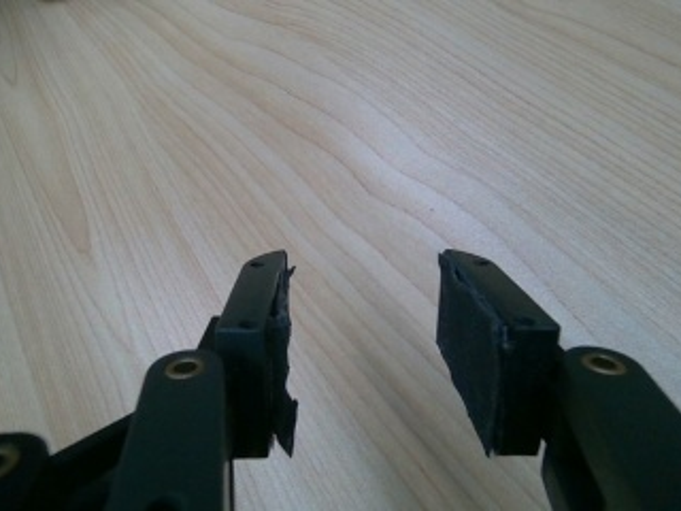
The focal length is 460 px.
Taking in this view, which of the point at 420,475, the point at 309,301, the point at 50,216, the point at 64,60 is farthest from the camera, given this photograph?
the point at 64,60

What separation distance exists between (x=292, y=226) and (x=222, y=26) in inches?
5.37

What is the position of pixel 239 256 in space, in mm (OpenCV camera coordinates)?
(-39, 0, 178)

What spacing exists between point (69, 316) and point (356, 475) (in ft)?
0.420

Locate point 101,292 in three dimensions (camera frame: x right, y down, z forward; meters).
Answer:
(-0.096, 0.015, 0.182)

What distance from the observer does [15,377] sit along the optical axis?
17.3 centimetres

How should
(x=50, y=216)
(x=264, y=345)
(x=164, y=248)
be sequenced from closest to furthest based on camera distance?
(x=264, y=345) → (x=164, y=248) → (x=50, y=216)

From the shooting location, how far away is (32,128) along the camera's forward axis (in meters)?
0.238

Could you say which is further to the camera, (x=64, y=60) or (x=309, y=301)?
(x=64, y=60)

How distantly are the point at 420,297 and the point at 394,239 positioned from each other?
24mm

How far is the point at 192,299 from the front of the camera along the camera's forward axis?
0.567 ft

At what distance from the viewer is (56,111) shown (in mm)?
240

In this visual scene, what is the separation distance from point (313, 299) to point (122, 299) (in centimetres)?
7.8

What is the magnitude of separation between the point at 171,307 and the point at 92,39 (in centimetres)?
19.0

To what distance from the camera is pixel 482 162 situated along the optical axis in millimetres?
177

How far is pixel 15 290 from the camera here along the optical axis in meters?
0.191

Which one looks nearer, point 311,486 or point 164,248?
point 311,486

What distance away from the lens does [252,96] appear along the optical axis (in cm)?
21.5

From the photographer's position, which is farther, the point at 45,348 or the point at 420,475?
the point at 45,348

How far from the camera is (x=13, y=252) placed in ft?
0.661

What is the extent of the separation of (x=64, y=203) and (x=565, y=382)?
8.56 inches

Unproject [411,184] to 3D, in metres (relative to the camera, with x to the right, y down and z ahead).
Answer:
(0.027, -0.027, 0.178)

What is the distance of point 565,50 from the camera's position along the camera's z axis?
193 mm
